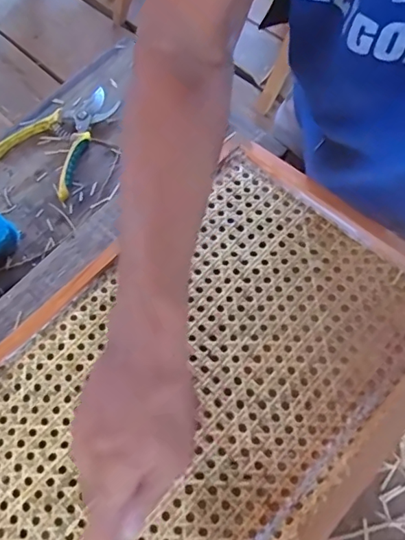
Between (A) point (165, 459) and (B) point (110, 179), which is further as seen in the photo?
(B) point (110, 179)

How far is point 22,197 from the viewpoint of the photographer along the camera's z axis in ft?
2.21

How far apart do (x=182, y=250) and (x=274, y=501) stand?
0.727 feet

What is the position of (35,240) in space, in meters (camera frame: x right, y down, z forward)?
(-0.221, -0.039, 0.649)

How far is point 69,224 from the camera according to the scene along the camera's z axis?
26.17 inches

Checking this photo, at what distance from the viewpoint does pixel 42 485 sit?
438mm

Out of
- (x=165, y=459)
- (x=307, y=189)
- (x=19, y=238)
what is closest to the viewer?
(x=165, y=459)

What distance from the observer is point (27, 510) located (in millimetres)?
430

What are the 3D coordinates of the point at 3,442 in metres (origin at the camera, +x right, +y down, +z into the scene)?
(-0.177, 0.152, 0.451)

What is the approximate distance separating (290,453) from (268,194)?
0.844 ft

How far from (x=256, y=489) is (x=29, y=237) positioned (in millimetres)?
408

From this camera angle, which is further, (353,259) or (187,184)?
(353,259)

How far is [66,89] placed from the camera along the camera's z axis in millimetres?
748

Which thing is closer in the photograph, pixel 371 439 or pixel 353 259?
pixel 371 439

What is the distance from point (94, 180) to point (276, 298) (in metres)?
0.32

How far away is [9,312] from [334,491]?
0.35m

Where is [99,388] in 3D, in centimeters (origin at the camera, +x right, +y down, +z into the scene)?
(-7.1, 8.1, 35.2)

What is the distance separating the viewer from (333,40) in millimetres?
324

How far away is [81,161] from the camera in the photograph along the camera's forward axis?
27.32 inches

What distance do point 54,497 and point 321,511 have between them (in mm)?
213

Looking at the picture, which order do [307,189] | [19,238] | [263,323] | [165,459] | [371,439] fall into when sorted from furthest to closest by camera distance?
[19,238] > [307,189] > [263,323] > [371,439] > [165,459]

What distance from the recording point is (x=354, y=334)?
1.610 ft

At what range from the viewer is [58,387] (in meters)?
0.47
